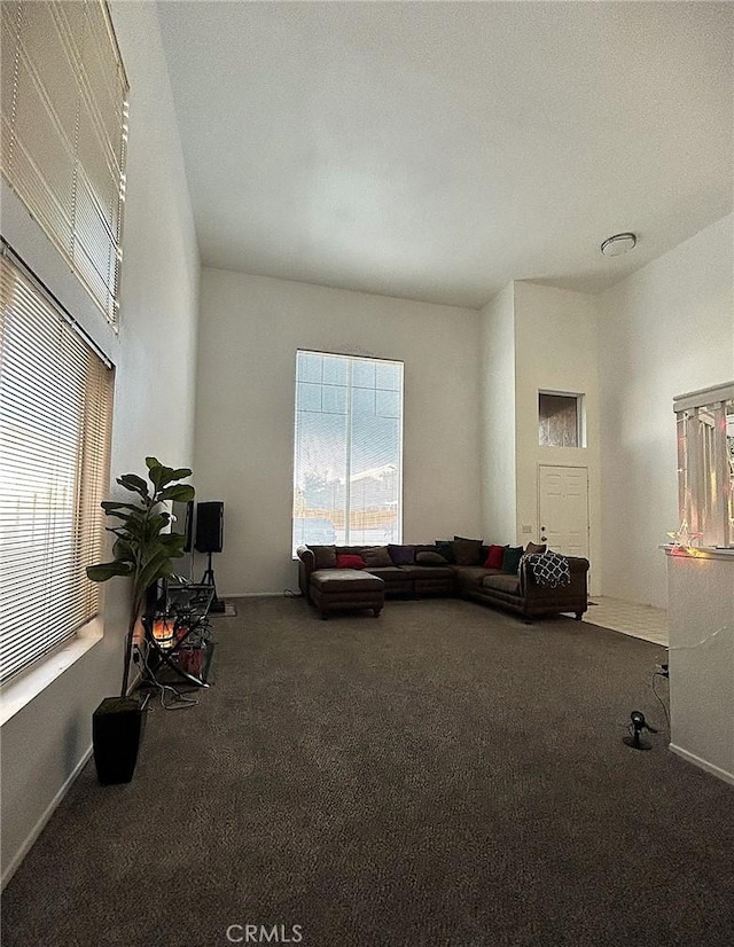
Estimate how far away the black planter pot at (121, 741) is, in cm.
218.8
